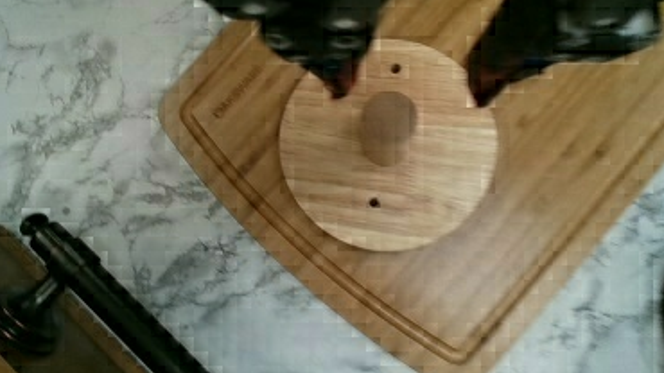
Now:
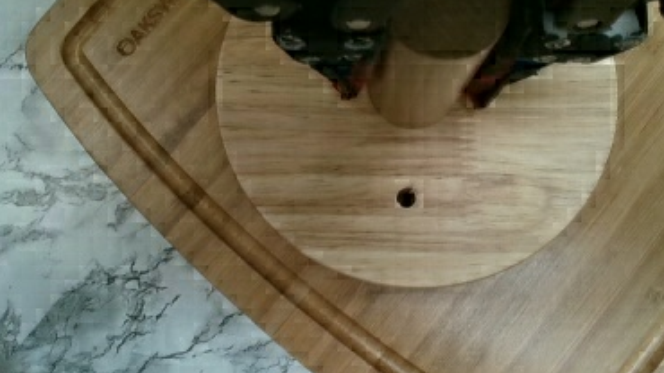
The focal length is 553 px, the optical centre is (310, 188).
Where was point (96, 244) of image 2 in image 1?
[197, 228]
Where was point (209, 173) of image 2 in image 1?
[267, 188]
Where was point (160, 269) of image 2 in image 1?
[235, 244]
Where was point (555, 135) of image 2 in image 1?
[458, 177]
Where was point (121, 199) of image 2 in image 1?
[212, 202]
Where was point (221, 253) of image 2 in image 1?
[274, 235]
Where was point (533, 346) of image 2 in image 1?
[448, 292]
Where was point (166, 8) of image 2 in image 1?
[242, 90]
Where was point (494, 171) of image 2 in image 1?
[425, 196]
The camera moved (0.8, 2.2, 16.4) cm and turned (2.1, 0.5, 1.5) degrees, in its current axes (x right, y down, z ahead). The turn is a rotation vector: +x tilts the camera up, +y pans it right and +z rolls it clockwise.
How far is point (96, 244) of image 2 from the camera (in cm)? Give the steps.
In image 1: (197, 228)
Lens distortion: small
With the camera's turn undone = (197, 228) rotated by (-2.1, -0.5, -1.5) degrees = (193, 252)
Disparity in x = 193 − 96 = 97 px
Pixels from centre = 193 − 310 = -117 px
Depth = (focal length × move right − pixels from centre × move ahead) / disparity = (553 × 0.8 − (-117) × 16.4) / 97 = (442.4 − (-1918.8)) / 97 = 2361.2 / 97 = 24.3 cm
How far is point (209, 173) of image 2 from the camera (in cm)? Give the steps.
In image 1: (267, 188)
Lens distortion: small
With the camera's turn undone = (267, 188) rotated by (-2.1, -0.5, -1.5) degrees = (262, 209)
Disparity in x = 262 − 209 = 53 px
Pixels from centre = 262 − 310 = -48 px
Depth = (focal length × move right − pixels from centre × move ahead) / disparity = (553 × 0.8 − (-48) × 16.4) / 53 = (442.4 − (-787.2)) / 53 = 1229.6 / 53 = 23.2 cm
